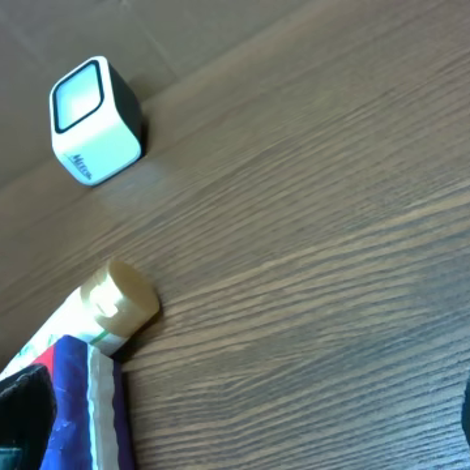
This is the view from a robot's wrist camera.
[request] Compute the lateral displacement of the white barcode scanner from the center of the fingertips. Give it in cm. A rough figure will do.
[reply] left: 18
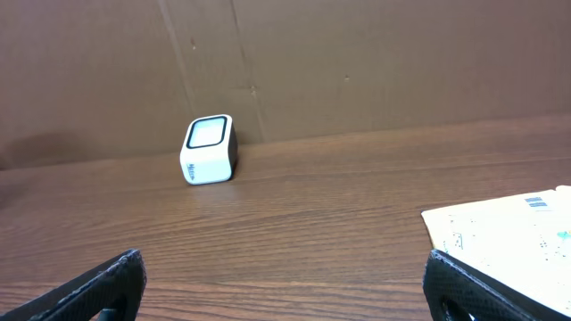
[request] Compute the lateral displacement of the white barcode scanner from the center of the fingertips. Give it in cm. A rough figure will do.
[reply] left: 13
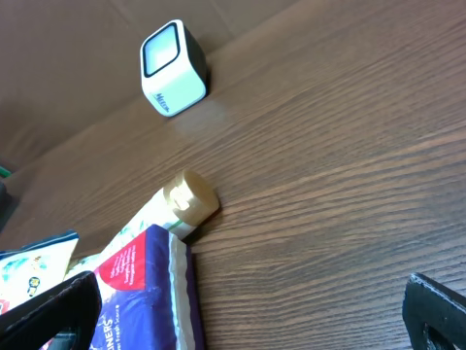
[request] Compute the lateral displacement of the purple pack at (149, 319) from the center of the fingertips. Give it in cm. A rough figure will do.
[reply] left: 6
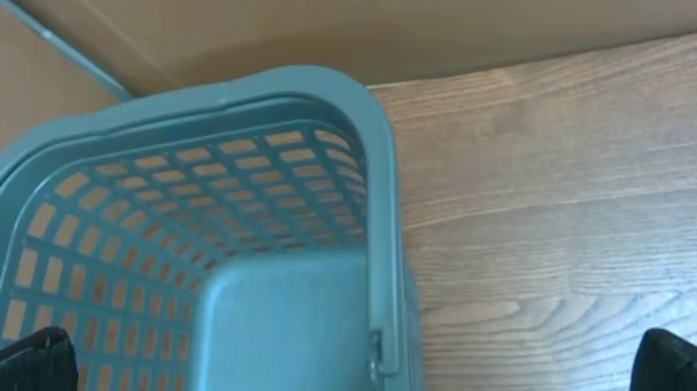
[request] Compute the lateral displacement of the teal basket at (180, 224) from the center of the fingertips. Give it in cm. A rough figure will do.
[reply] left: 15
